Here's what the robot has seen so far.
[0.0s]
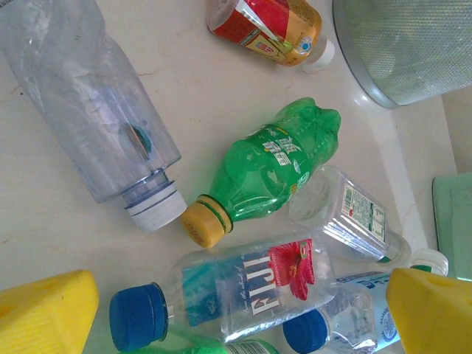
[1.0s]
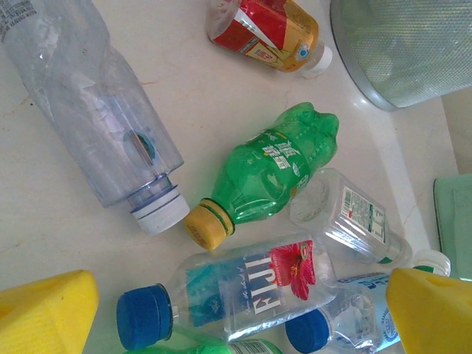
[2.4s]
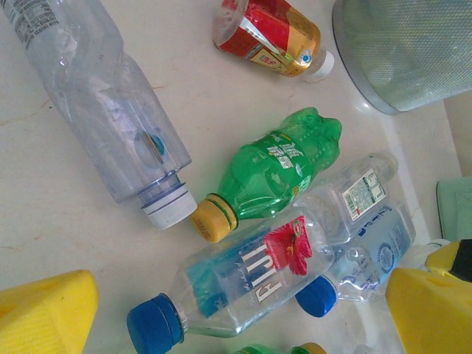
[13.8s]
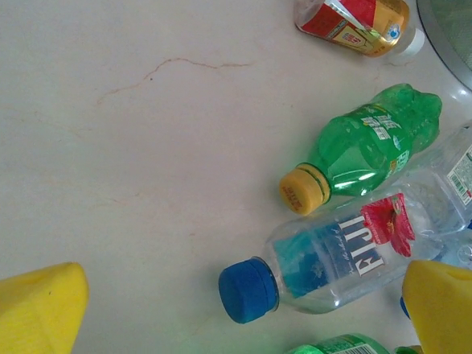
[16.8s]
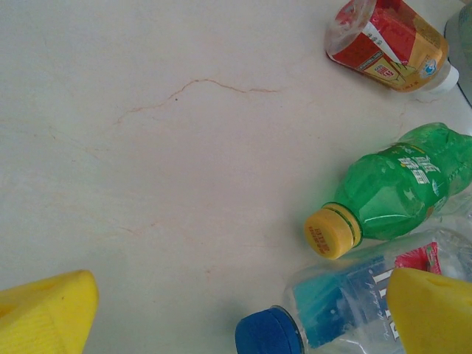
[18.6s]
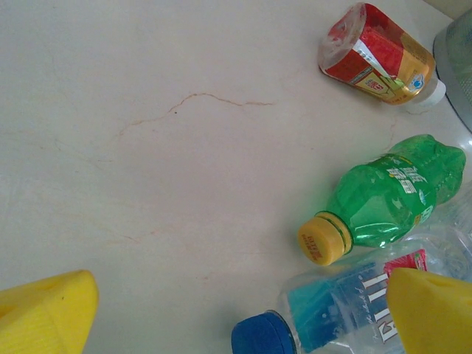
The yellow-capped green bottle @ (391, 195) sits 0.19 m from the camera.
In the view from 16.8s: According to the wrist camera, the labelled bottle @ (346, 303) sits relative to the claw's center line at 0.05 m down.
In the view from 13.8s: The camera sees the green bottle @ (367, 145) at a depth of 0.22 m.
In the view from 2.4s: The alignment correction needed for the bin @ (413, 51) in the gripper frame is 0.21 m to the right and 0.06 m up.
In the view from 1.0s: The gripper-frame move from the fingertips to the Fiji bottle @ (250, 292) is 0.01 m to the right, 0.07 m down and 0.06 m forward.
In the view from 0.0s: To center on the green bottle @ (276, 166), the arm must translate right.
